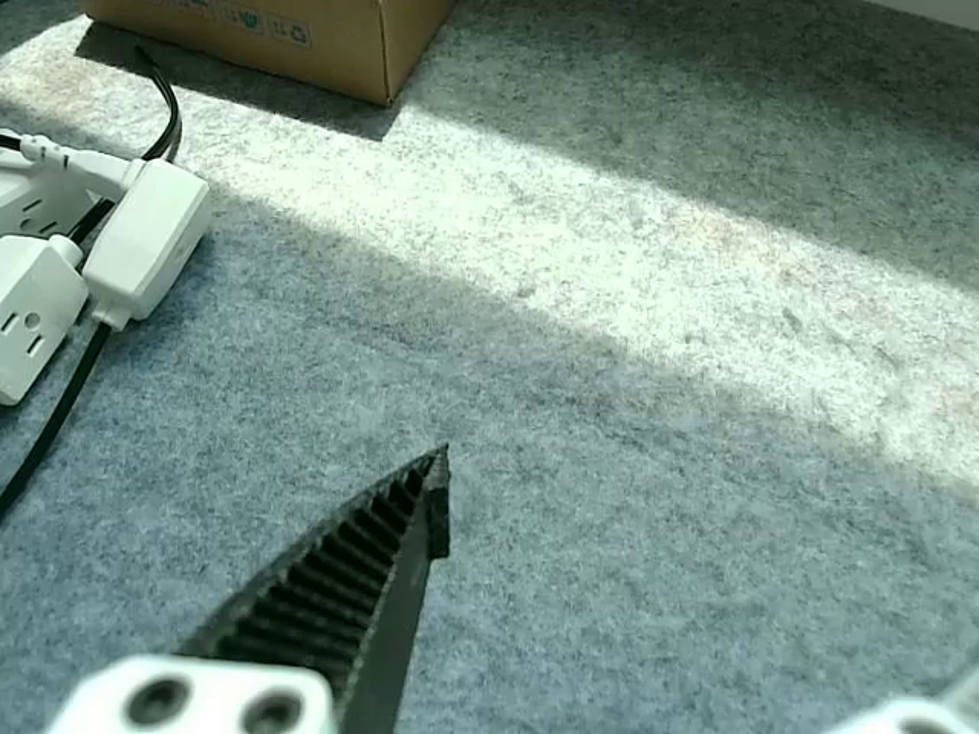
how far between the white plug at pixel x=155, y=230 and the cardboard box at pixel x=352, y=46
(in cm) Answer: 11 cm
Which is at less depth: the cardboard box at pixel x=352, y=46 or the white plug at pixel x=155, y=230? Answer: The white plug
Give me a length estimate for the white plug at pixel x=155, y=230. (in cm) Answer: 5 cm
